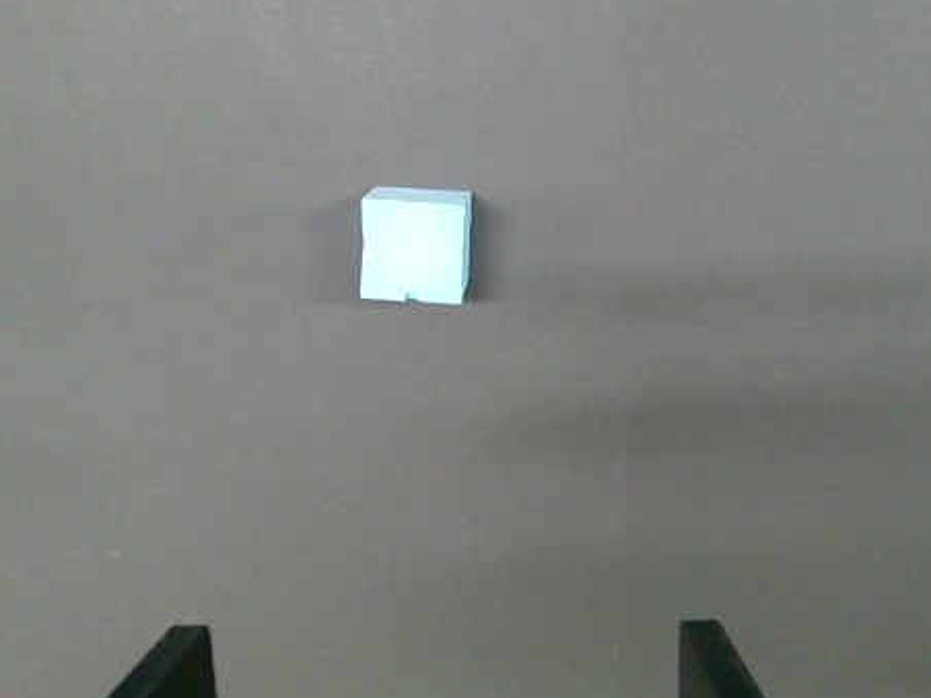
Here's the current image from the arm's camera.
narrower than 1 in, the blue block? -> No
